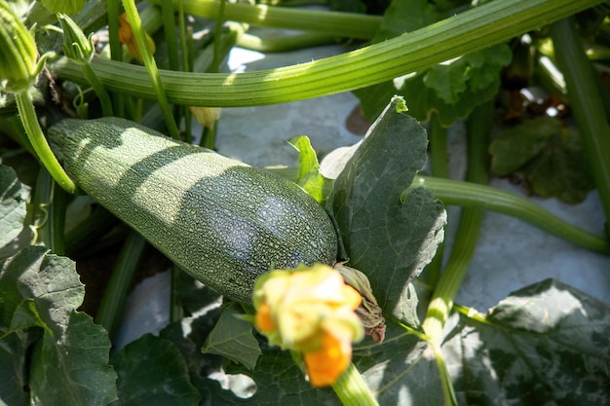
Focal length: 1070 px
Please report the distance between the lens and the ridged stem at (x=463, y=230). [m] 0.918 m
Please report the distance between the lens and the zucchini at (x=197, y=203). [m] 0.757 m
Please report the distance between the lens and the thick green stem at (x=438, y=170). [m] 0.961 m
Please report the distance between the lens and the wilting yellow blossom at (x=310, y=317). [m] 0.558 m
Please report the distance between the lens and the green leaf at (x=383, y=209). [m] 0.757 m
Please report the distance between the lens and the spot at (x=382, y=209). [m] 0.757 m
